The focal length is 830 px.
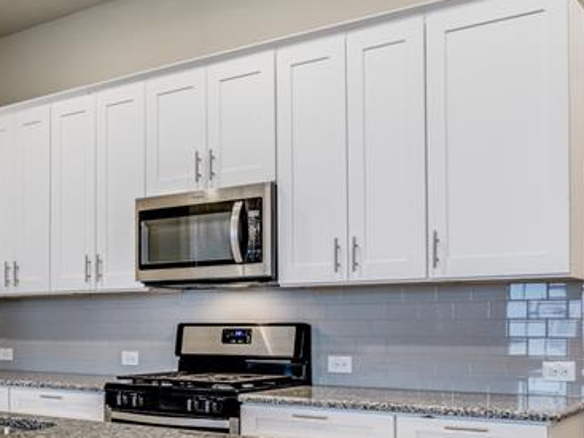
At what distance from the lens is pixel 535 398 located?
3.21 meters

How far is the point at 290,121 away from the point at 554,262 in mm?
1226

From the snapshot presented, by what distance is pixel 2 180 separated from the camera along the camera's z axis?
4547 mm

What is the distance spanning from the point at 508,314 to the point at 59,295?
7.83 ft

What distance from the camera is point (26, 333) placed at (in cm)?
485

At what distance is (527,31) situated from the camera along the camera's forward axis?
10.6 feet

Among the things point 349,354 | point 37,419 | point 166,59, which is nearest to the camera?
point 37,419

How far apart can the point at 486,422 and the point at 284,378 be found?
3.78ft

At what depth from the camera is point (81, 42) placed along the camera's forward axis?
4.84 m

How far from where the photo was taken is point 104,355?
4.52 metres

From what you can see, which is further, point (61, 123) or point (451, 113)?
point (61, 123)

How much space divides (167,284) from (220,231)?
440 mm

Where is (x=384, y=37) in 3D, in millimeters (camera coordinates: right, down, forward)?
(337, -691, 3483)

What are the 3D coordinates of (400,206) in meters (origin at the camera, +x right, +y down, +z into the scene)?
(0.40, -0.04, 3.40)

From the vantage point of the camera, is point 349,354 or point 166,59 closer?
point 349,354

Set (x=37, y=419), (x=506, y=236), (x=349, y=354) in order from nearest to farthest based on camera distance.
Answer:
(x=37, y=419), (x=506, y=236), (x=349, y=354)

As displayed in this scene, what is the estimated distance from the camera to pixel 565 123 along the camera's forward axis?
3.14 metres

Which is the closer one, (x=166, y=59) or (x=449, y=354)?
(x=449, y=354)

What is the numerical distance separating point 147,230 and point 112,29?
1373 millimetres

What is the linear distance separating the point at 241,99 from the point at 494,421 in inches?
70.5

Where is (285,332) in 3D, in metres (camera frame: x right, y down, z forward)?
(-0.04, 0.53, 3.91)

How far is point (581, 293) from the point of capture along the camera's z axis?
335cm

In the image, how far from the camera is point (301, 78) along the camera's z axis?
3663mm
